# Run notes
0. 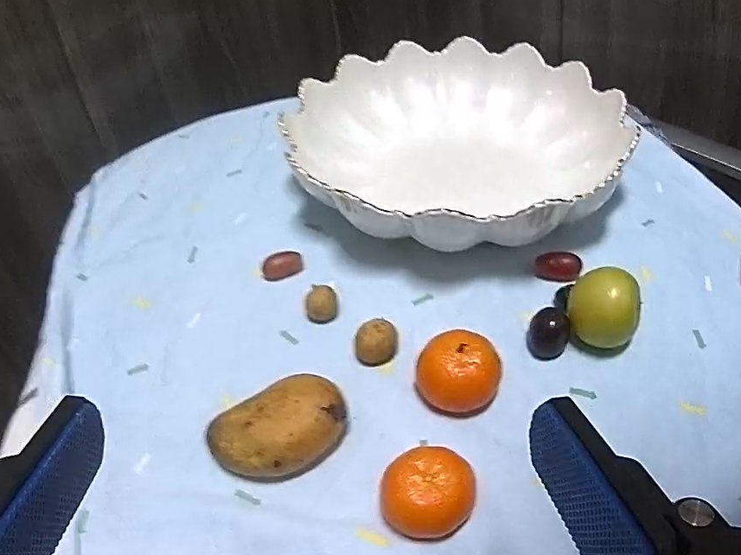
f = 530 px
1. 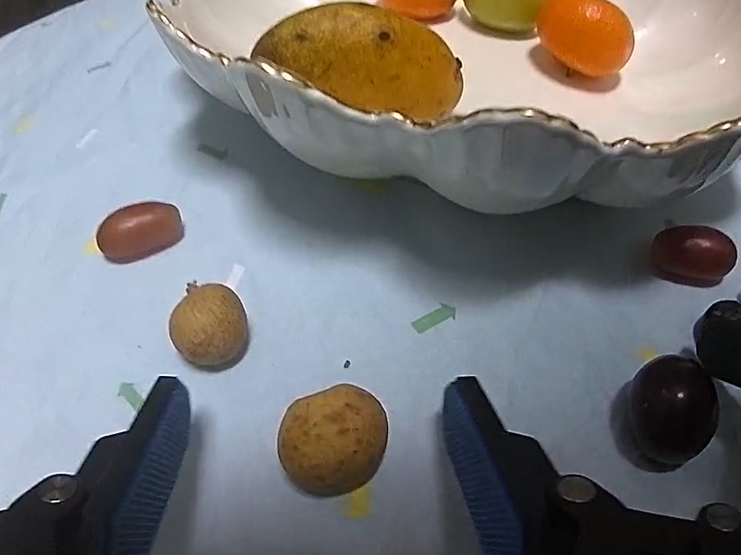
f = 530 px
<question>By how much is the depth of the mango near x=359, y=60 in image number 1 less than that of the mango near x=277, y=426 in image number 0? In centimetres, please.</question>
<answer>9.2</answer>
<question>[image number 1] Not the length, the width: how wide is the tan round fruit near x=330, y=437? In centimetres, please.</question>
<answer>2.7</answer>
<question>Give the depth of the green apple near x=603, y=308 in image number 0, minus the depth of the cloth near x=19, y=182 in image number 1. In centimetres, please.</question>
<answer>5.3</answer>
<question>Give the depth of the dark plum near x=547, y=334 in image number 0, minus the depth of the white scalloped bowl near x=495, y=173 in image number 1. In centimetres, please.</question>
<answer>16.2</answer>
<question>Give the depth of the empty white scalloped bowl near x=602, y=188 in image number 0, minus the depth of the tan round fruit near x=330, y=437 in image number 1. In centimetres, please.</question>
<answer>18.8</answer>
